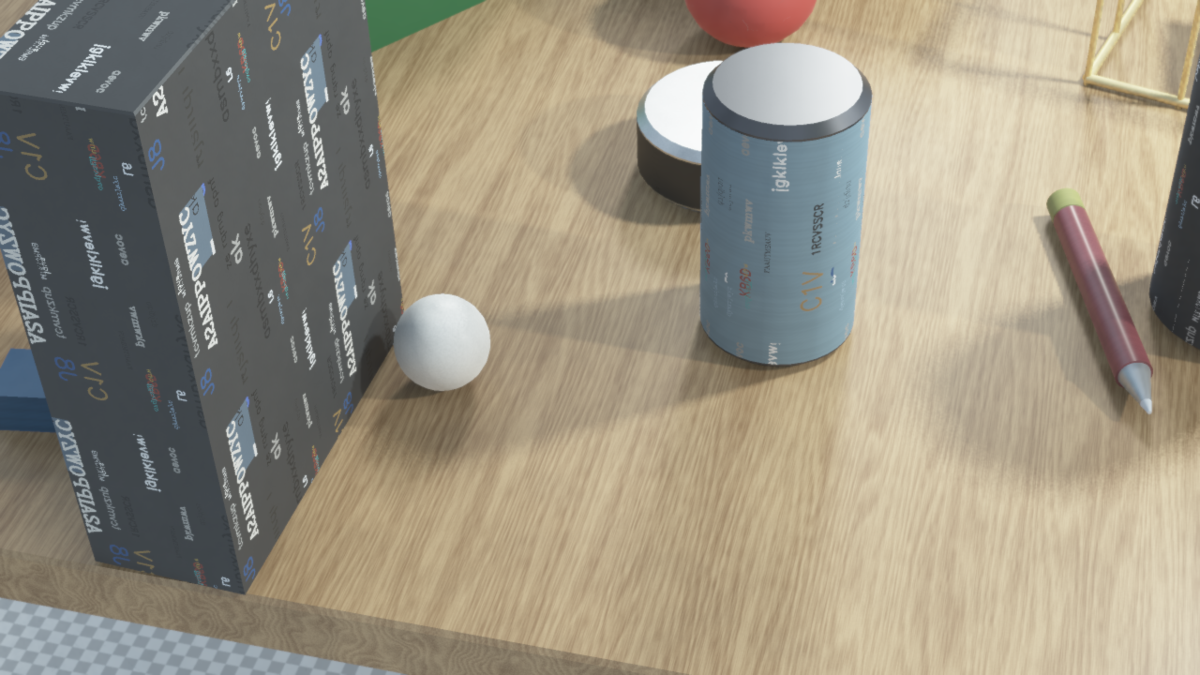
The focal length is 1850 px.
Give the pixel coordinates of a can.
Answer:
[782,202]

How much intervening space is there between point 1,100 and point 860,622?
1.130 feet

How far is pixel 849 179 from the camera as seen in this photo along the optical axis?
72.1cm

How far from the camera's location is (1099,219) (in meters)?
0.847

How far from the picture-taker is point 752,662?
65.8 centimetres

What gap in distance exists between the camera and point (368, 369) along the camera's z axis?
770 millimetres

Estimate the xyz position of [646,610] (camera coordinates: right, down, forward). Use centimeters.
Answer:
(1.7, 10.0, 67.8)

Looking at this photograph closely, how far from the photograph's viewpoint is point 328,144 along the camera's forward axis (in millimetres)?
689

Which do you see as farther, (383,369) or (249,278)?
(383,369)

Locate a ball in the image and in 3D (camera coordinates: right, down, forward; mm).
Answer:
(442, 342), at (-64, 2, 744)

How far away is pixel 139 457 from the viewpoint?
653 mm

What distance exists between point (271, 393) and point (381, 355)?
4.21 inches

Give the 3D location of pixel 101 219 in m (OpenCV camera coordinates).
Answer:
(-0.156, -0.037, 0.581)

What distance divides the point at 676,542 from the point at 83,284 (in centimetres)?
24.1

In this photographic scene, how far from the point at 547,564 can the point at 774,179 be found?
17.0 centimetres

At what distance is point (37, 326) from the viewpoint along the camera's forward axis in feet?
2.048

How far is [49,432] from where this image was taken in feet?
2.489

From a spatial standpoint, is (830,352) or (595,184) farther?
(595,184)

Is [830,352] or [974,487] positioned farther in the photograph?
[830,352]
